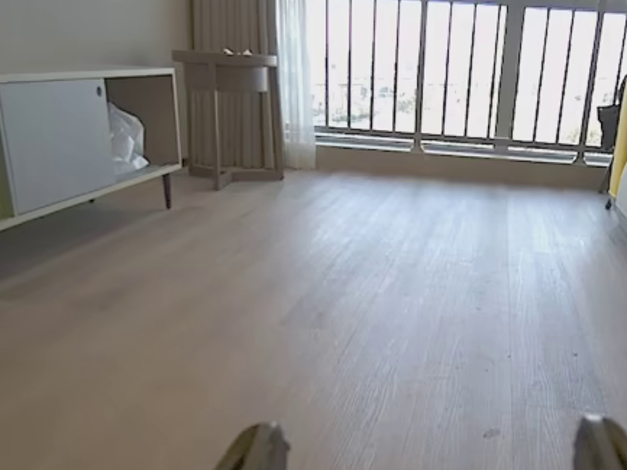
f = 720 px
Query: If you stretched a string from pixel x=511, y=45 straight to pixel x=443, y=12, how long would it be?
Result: 36 centimeters
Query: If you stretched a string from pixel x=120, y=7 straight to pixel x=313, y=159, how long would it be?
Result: 107 centimeters
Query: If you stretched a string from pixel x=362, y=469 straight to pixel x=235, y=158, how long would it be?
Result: 240 centimeters
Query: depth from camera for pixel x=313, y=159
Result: 360 centimeters
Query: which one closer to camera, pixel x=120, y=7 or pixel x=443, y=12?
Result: pixel x=120, y=7
